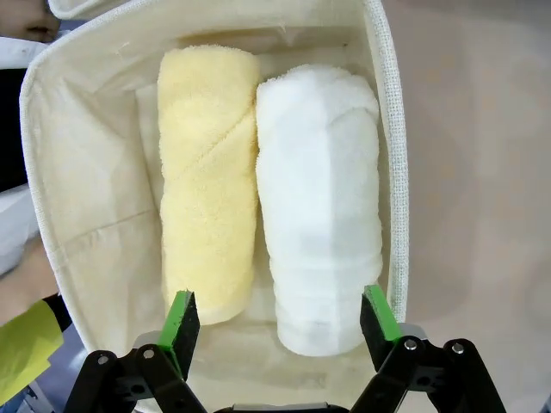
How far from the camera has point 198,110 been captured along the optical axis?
7.66 inches

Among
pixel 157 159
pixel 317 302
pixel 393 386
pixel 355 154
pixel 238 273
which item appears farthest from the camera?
pixel 157 159

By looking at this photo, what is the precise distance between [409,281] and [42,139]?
33.2 cm

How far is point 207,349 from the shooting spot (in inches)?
10.93

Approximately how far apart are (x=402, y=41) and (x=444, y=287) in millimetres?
233

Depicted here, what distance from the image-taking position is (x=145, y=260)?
0.275m

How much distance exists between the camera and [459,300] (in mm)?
272

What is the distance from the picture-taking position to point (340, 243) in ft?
0.635

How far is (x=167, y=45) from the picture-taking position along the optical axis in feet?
0.600

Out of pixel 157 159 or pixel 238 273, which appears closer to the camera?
pixel 238 273

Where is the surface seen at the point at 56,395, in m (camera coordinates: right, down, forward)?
(-2.155, 1.814, 2.128)

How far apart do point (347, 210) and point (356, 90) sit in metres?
0.073

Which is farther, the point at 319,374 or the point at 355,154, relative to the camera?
the point at 319,374

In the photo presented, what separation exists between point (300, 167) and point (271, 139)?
2.6 cm

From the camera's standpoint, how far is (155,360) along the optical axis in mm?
87

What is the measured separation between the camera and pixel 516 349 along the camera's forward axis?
0.894ft

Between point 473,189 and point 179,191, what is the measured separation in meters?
0.248

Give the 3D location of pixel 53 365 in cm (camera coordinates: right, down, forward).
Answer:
(-187.2, 130.2, 192.8)

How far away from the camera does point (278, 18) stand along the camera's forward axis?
16.5 centimetres

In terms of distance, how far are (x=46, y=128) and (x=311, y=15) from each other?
0.628 feet

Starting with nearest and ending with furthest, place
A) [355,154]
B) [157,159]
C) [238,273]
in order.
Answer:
[355,154]
[238,273]
[157,159]

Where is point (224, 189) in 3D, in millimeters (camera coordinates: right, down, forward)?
(-34, -15, 210)
